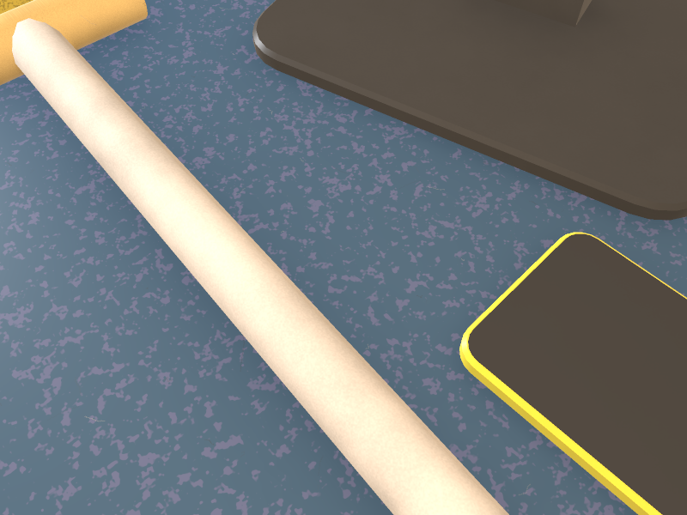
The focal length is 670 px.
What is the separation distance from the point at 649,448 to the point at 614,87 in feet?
0.536

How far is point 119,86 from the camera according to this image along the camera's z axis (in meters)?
0.314

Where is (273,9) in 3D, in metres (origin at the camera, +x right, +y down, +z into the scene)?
(-0.034, -0.122, 0.330)

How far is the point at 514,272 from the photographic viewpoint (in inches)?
10.04

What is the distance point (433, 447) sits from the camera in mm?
193

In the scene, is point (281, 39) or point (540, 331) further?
point (281, 39)

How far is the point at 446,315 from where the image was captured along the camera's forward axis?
0.245 meters

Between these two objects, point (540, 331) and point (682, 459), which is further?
point (540, 331)

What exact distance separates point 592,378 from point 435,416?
53mm

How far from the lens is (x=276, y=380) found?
230 millimetres

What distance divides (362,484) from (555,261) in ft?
0.351

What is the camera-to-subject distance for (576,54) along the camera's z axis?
0.311m

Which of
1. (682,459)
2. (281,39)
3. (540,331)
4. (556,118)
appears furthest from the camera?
(281,39)

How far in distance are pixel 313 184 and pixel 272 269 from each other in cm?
6.3

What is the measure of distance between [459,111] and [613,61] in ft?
0.264

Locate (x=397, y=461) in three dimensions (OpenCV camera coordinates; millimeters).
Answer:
(15, 58, 190)

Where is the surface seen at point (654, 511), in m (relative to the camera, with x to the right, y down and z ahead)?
(0.092, 0.075, 0.198)

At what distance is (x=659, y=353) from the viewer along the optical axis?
0.744ft

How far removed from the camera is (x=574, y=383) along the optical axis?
0.724ft

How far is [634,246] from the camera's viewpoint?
0.262 metres

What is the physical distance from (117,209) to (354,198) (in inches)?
3.80

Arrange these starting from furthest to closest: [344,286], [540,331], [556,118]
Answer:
[556,118] → [344,286] → [540,331]
